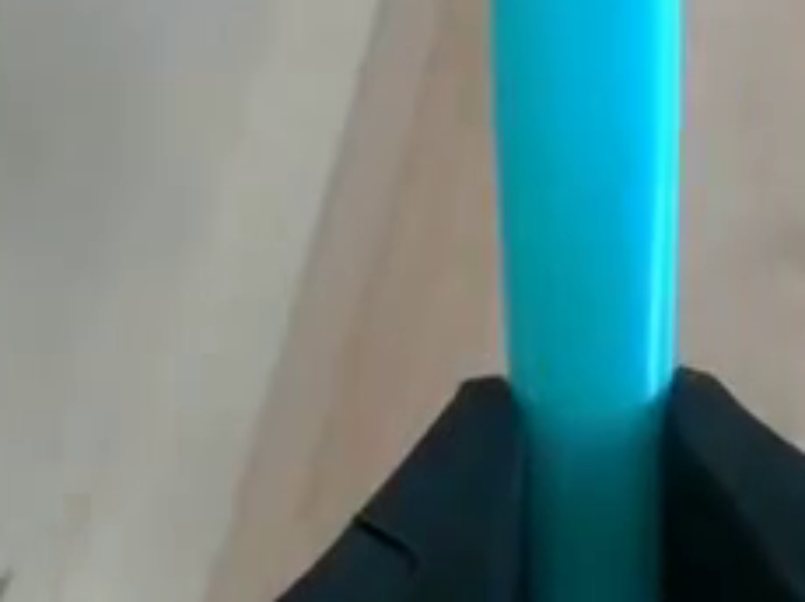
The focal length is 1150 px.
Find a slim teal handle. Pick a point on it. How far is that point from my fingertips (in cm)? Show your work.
Where the fingertips would meet: at (615, 445), depth ≈ 10.9 cm
Slim teal handle: at (586, 43), depth ≈ 8.1 cm
Ahead = object depth − fingertip depth = 8.1 − 10.9 = -2.8 cm
Right of the fingertips ≈ -0.5 cm
Down from the fingertips ≈ -3.3 cm
Straight-line distance = √(ahead² + right² + down²) = √((-2.8)² + (-0.5)² + (-3.3)²) = 4.4 cm
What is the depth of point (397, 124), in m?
0.159
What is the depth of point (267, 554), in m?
0.151
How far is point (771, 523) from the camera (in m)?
0.077
